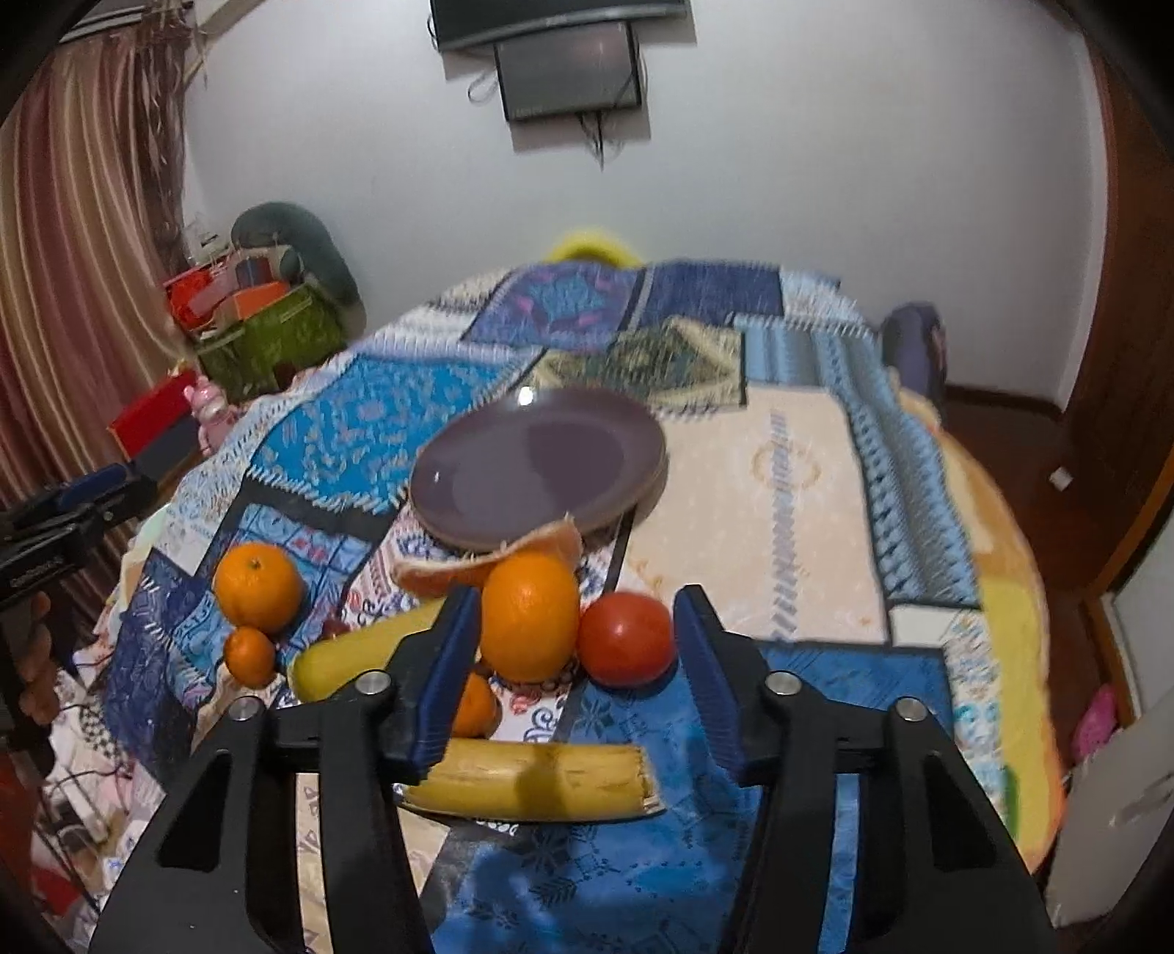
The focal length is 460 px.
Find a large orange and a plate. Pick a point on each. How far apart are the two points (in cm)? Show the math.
Large orange: at (532, 594), depth: about 19.8 cm
Plate: at (532, 459), depth: about 35.5 cm
Difference across the image: about 7.1 cm
Depth difference = 35.5 - 19.8 = 15.7 cm
Distance = sqrt(difference across the image^2 + depth difference^2) = sqrt(7.1^2 + 15.7^2) = 17.2 cm
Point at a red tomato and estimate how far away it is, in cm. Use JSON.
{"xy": [625, 643], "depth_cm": 19.5}
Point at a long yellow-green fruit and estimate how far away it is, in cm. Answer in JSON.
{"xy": [486, 780], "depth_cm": 15.1}
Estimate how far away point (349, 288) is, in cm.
140.5
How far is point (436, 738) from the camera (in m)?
0.07
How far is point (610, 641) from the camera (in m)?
0.20
